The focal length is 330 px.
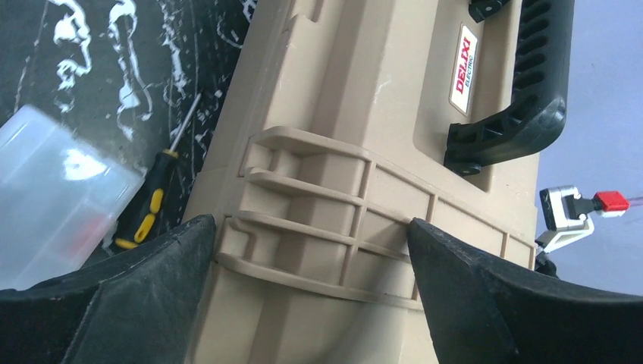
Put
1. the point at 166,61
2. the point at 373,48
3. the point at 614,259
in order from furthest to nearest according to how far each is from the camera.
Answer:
1. the point at 614,259
2. the point at 166,61
3. the point at 373,48

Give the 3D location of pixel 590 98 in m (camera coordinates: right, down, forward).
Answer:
(0.516, -0.162, 0.608)

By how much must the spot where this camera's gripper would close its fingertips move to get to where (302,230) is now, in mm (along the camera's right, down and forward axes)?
(-3, 1, -15)

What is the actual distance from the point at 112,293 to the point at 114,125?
240 mm

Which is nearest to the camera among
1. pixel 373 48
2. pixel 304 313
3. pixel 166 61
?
pixel 304 313

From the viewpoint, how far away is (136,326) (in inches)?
3.28

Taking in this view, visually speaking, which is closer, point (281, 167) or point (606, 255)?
point (281, 167)

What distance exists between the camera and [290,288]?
13.5 cm

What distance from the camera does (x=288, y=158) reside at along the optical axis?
14.6 cm

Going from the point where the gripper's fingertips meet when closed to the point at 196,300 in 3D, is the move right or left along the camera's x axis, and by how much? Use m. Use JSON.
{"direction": "left", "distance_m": 0.044}

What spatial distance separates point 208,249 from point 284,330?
46 mm

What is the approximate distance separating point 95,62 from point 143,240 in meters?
0.149

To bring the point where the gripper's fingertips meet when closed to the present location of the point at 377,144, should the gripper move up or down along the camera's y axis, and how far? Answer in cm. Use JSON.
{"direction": "up", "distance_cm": 3.6}

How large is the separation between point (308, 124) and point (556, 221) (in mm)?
273

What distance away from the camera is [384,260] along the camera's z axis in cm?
14.6

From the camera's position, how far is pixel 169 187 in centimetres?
29.2

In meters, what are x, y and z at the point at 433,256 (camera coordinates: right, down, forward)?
(0.043, 0.026, 0.118)

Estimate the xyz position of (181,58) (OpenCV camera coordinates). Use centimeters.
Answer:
(-12.4, -11.8, 30.1)

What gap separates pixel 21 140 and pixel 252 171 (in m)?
0.169

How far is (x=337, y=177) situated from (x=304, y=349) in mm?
70

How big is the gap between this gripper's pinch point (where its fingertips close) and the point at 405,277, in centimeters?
5.1

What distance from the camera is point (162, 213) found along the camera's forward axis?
11.36 inches

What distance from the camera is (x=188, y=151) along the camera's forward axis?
304 mm

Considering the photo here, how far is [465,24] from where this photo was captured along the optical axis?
22.7cm

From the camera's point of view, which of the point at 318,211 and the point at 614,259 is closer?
the point at 318,211

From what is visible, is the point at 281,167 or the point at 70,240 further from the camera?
the point at 70,240

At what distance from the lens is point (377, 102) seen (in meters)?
0.147
